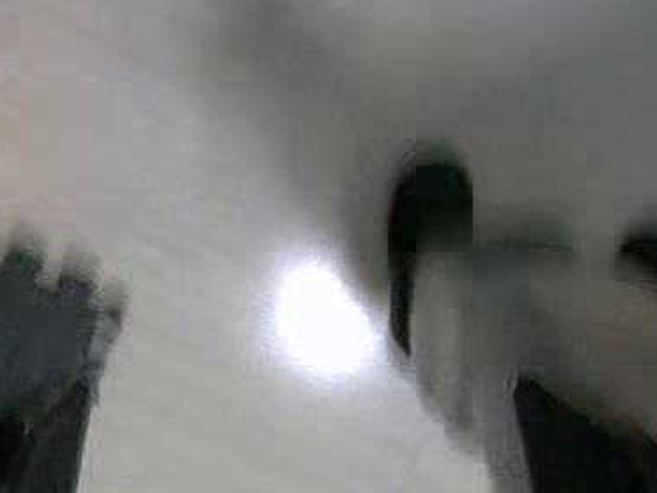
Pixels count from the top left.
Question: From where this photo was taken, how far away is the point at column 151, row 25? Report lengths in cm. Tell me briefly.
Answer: I'd estimate 63.5 cm.

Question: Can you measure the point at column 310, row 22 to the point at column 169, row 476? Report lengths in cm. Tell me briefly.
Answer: 45.4 cm

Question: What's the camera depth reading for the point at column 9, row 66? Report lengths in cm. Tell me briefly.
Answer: I'd say 64.0 cm.

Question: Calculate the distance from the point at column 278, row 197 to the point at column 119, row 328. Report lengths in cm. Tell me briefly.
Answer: 19.9 cm

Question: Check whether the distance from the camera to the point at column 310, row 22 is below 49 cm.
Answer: No.

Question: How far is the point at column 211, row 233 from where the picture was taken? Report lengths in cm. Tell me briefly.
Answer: It's 66.8 cm away.

